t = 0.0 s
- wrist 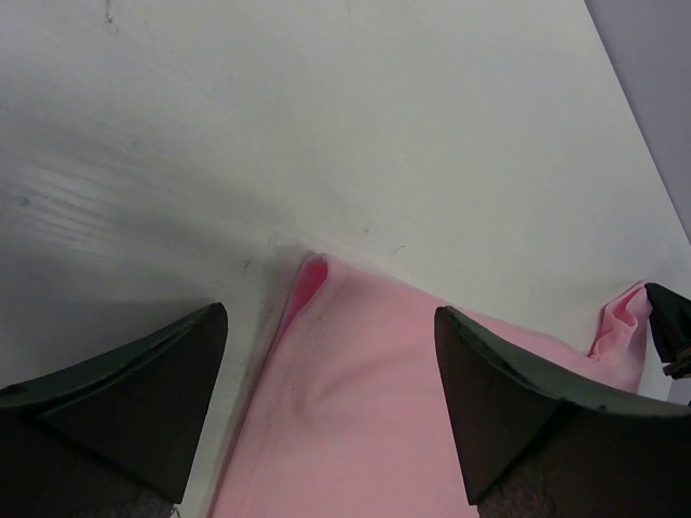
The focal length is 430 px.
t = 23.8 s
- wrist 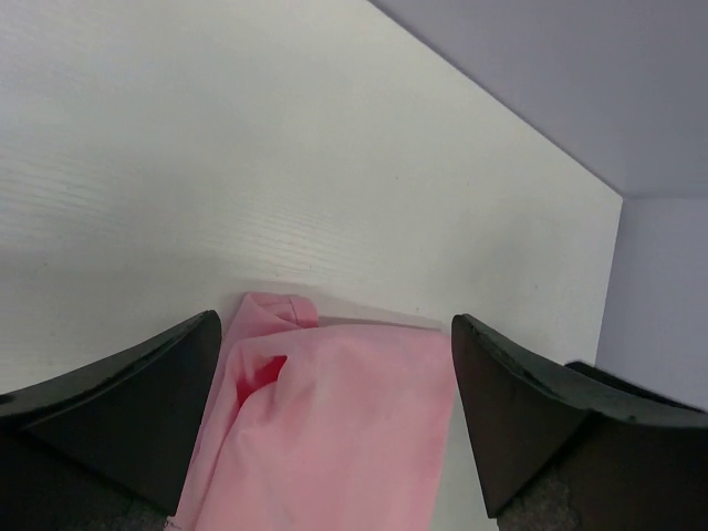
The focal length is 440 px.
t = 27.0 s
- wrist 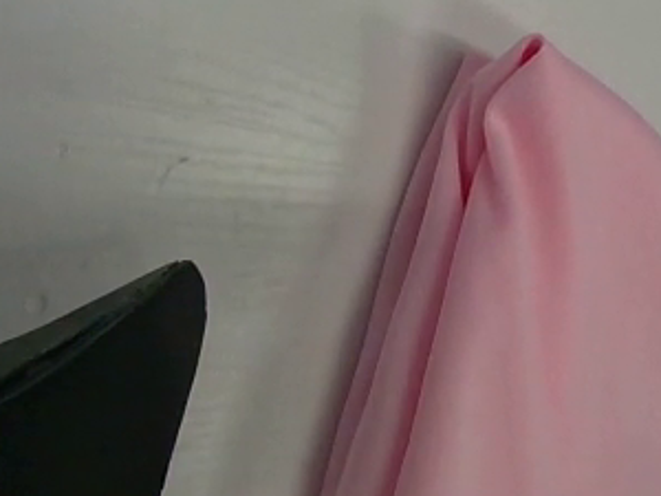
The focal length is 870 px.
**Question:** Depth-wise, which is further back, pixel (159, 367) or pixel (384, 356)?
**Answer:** pixel (384, 356)

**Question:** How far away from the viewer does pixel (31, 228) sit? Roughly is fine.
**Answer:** 171 mm

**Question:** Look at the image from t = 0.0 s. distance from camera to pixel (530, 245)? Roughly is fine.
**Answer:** 295 mm

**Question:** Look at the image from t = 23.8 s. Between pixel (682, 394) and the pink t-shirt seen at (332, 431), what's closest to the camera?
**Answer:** the pink t-shirt seen at (332, 431)

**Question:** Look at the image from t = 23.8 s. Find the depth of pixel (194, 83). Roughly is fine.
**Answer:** 233 mm

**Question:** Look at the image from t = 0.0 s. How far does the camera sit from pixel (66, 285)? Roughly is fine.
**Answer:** 122 mm

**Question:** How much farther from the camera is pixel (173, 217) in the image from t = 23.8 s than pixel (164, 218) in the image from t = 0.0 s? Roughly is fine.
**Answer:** 98 mm

